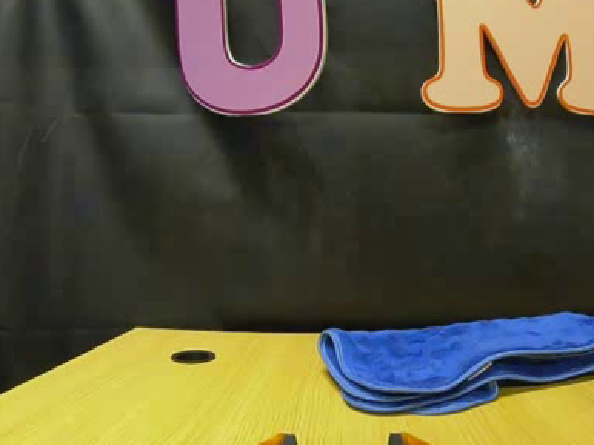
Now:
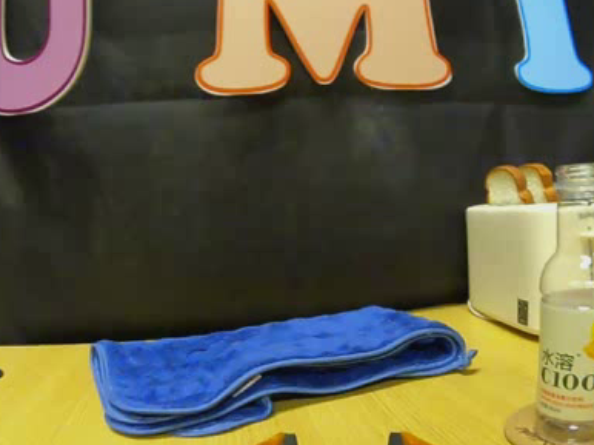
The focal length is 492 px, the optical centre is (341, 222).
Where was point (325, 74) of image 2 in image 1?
[533, 98]
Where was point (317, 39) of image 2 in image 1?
[526, 64]
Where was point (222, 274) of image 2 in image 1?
[431, 276]
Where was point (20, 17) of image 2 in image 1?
[242, 25]
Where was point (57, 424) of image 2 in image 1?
[293, 401]
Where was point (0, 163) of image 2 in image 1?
[218, 160]
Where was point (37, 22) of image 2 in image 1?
[262, 31]
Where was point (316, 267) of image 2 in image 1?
[515, 274]
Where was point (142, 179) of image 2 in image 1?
[364, 184]
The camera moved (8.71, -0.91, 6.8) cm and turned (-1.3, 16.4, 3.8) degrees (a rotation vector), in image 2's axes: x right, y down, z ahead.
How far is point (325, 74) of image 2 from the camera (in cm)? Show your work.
Same point in image 1: (533, 98)
Lens distortion: too large to triangulate
Depth ≈ 61.4 cm
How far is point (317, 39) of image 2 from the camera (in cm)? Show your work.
Same point in image 1: (526, 64)
Lens distortion: too large to triangulate
Depth ≈ 60.5 cm
